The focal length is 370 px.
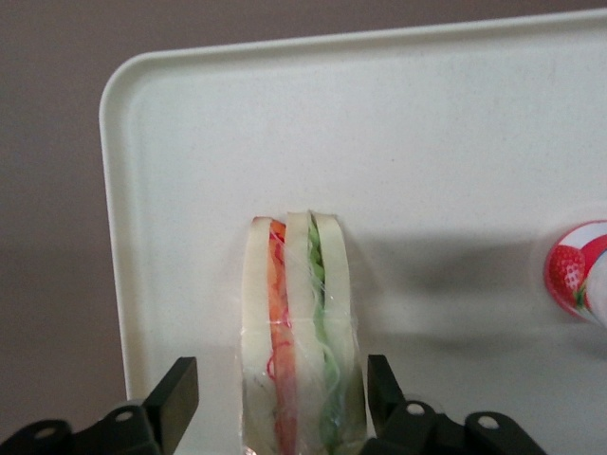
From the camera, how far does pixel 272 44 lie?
0.188 metres

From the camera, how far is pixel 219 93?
197 mm

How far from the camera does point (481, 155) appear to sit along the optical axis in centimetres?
18.2

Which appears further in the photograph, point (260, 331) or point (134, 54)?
point (134, 54)

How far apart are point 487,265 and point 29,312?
277mm

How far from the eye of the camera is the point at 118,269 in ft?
0.694

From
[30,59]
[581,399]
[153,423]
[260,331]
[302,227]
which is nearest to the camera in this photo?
[153,423]

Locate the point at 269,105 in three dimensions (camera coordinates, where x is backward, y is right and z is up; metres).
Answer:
(-0.194, -0.019, 0.067)

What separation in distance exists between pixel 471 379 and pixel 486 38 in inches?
6.85

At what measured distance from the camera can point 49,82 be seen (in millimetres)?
212

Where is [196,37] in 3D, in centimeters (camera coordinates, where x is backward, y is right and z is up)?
(-19.6, -5.9, 10.5)

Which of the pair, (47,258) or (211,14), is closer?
(211,14)

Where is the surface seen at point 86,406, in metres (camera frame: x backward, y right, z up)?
(-0.238, -0.143, -0.113)

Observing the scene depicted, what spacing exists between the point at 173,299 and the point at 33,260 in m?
0.096

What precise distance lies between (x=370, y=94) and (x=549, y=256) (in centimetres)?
12.0

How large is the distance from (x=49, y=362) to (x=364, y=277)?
0.211 m

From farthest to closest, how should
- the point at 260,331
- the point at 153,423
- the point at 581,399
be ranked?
1. the point at 581,399
2. the point at 260,331
3. the point at 153,423

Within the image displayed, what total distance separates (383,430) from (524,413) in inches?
5.78

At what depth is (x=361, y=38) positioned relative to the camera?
0.182 m

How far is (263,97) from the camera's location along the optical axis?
0.636ft

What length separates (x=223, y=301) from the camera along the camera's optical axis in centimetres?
21.2

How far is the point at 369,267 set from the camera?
197mm

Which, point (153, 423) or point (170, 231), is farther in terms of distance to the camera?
point (170, 231)
